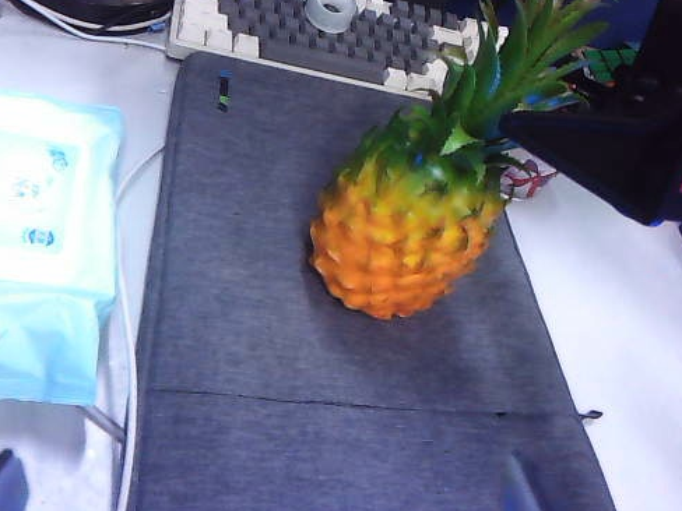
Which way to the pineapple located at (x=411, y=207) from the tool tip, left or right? right
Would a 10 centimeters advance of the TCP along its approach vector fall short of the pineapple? yes
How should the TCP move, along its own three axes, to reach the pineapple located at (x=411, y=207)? 5.5 centimeters right, 8.8 centimeters down, 23.6 centimeters forward
